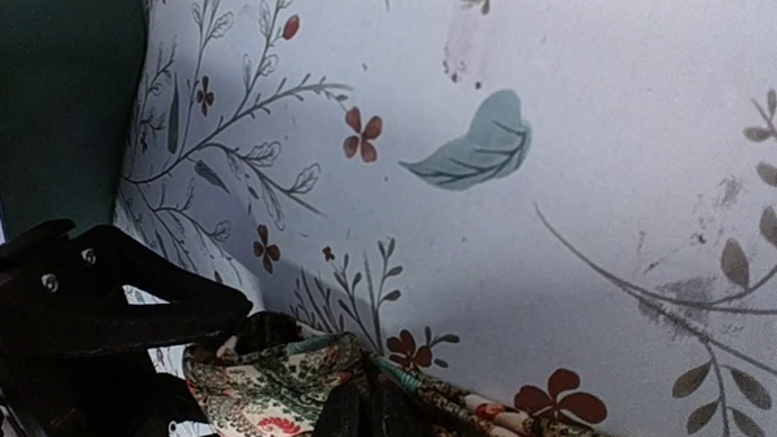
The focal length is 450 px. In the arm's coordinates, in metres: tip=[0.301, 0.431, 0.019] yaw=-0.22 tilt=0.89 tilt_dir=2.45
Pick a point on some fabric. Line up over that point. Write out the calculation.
Fabric: pixel (260, 395)
Spot straight below the gripper: (366, 402)
Gap right in the picture ≈ -0.018 m
Gap up in the picture ≈ 0.000 m
Picture right, in the arm's axes = (cos(yaw), sin(yaw)) = (cos(-0.22), sin(-0.22)) = (0.976, -0.218)
Picture up, in the arm's axes = (-sin(yaw), cos(yaw)) = (0.218, 0.976)
Move = gap right * picture right + gap up * picture up = -0.018 * (0.976, -0.218) + 0.000 * (0.218, 0.976) = (-0.018, 0.004) m
New position = tip + move = (0.301, 0.431) + (-0.018, 0.004) = (0.283, 0.435) m
Length of the move = sqrt((-0.018)^2 + 0.004^2) = 0.018 m
Already lined up (within 0.02 m)? 0.018 < 0.02, so yes
